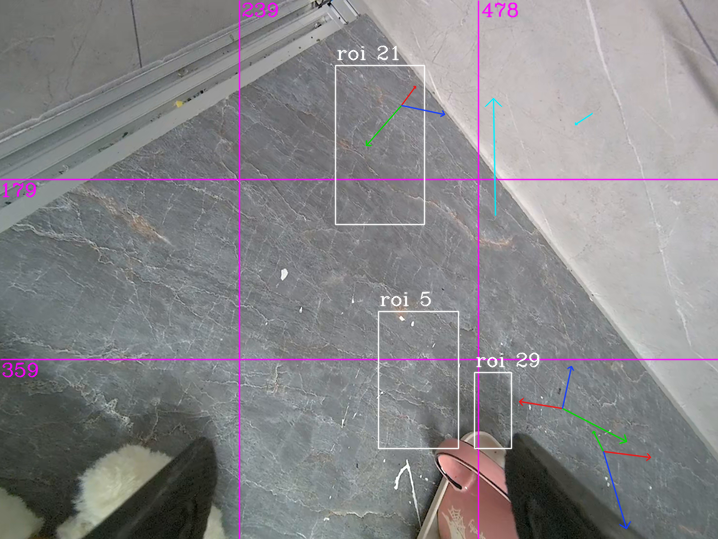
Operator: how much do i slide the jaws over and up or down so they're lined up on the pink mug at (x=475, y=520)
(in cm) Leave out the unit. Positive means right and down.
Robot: +9.5, +20.4
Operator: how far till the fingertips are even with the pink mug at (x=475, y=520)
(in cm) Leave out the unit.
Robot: 9.1
